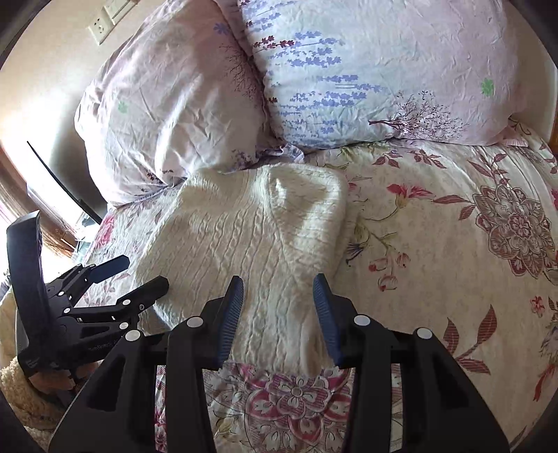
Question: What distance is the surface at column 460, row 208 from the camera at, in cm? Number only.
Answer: 17.1

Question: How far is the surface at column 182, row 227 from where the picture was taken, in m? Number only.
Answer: 0.225

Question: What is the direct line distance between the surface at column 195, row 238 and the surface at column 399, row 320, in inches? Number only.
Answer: 8.2

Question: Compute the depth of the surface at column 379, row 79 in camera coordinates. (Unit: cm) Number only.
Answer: 17.6

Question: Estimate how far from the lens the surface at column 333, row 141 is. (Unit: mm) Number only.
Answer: 274

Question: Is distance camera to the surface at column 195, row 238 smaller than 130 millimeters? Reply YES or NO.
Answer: NO.

